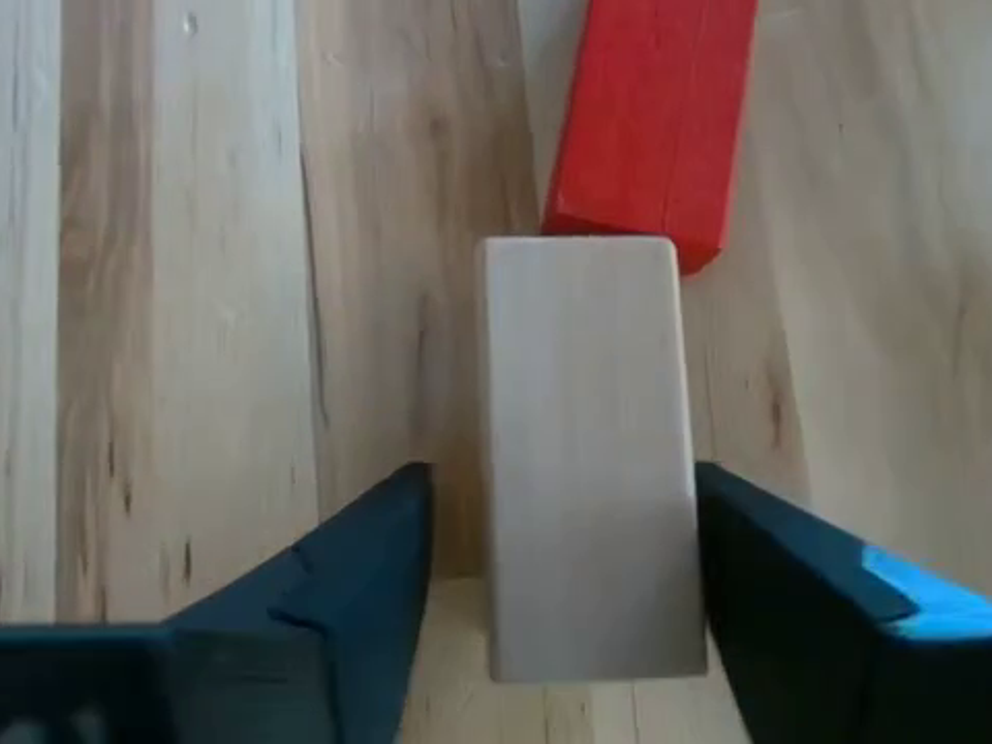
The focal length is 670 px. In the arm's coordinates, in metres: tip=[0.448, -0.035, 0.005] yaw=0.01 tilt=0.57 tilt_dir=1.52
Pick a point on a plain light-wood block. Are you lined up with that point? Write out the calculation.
Plain light-wood block: at (583, 455)
Going straight down, the gripper lands at: (568, 488)
Offset right in the image ≈ 0.000 m
Offset up in the image ≈ 0.004 m
Image right, in the arm's axes = (cos(yaw), sin(yaw)) = (cos(0.01), sin(0.01)) = (1.000, 0.010)
Image up, in the arm's axes = (-sin(yaw), cos(yaw)) = (-0.010, 1.000)
Move = offset right · image right + offset up · image up = 0.000 · (1.000, 0.010) + 0.004 · (-0.010, 1.000) = (0.000, 0.004) m
Target = tip + move = (0.448, -0.035) + (0.000, 0.004) = (0.448, -0.031) m
Length of the move = √(0.000² + 0.004²) = 0.004 m
Lined up (within 0.02 m)? 0.004 < 0.02, so yes
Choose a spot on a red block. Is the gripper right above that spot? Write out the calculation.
Red block: at (652, 125)
Going straight down, the gripper lands at: (568, 488)
Offset right in the image ≈ 0.016 m
Offset up in the image ≈ 0.063 m
Image right, in the arm's axes = (cos(yaw), sin(yaw)) = (cos(0.01), sin(0.01)) = (1.000, 0.010)
Image up, in the arm's axes = (-sin(yaw), cos(yaw)) = (-0.010, 1.000)
Move = offset right · image right + offset up · image up = 0.016 · (1.000, 0.010) + 0.063 · (-0.010, 1.000) = (0.015, 0.063) m
Target = tip + move = (0.448, -0.035) + (0.015, 0.063) = (0.463, 0.028) m
Length of the move = √(0.015² + 0.063²) = 0.065 m
Lined up (within 0.02 m)? 0.065 ≥ 0.02, so no
